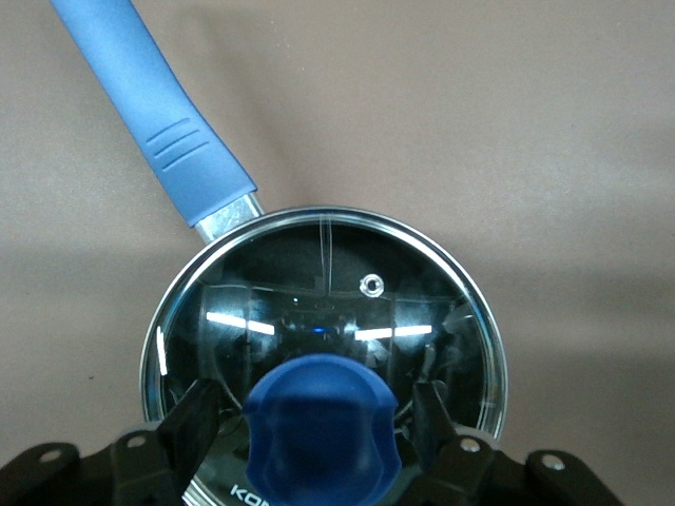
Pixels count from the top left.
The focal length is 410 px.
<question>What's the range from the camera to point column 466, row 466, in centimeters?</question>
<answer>Approximately 10.1 centimeters</answer>
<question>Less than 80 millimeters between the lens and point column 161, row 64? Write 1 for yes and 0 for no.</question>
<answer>0</answer>
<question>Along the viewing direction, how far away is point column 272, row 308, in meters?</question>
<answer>Approximately 0.177 meters</answer>
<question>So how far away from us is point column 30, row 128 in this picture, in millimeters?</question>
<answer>Approximately 265 millimeters</answer>
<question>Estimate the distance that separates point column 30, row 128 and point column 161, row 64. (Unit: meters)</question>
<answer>Approximately 0.157 meters</answer>
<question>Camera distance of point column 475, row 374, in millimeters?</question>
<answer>Approximately 183 millimeters</answer>
